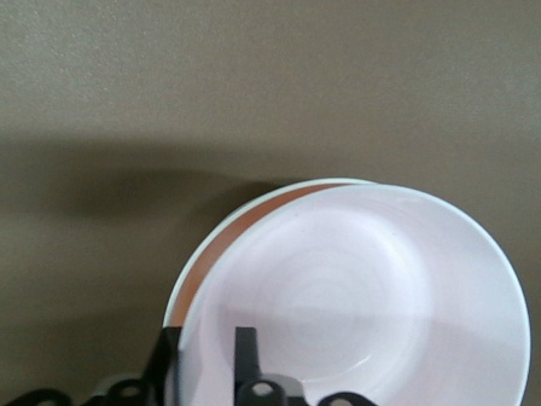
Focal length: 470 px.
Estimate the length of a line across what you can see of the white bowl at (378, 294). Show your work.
Real size ~ 13.1 cm
Edges: (166, 320), (528, 320)
Size in pixels = 528 - 166 = 362 px
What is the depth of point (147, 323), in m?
0.20
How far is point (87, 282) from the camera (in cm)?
18.8
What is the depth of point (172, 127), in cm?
18.7
